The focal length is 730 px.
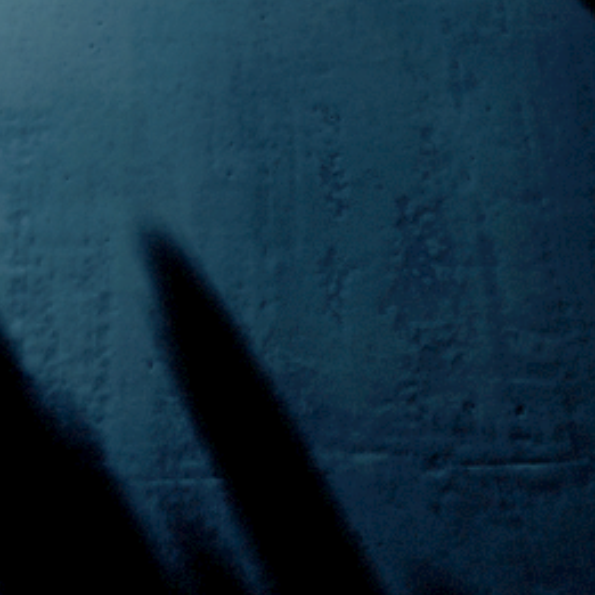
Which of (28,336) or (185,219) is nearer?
(28,336)

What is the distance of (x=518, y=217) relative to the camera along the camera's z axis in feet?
5.65

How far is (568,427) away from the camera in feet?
5.41

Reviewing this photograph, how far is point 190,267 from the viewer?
1.58 meters

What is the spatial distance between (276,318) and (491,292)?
18.6 inches

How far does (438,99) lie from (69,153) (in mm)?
885

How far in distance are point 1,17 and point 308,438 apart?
1.20m

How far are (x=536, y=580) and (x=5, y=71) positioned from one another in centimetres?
154

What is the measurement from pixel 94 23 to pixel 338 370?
0.99 m

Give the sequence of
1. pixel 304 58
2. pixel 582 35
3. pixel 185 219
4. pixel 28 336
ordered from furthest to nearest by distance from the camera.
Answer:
pixel 582 35 > pixel 304 58 > pixel 185 219 > pixel 28 336

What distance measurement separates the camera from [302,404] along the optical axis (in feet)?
5.15

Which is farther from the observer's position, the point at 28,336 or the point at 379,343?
the point at 379,343

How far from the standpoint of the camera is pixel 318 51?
173 centimetres

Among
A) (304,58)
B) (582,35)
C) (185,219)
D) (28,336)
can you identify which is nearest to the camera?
(28,336)

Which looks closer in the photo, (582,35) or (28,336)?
(28,336)

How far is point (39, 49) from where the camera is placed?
1.62m

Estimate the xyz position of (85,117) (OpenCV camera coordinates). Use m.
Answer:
(-0.49, -0.42, 1.60)

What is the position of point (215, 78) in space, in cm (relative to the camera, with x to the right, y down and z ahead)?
(-20, -52, 167)

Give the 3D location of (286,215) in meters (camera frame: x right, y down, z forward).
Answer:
(-0.03, -0.19, 1.64)

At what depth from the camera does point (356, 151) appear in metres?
1.69

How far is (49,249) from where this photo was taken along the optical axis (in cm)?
154

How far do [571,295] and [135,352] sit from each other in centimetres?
95

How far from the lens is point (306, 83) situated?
67.2 inches
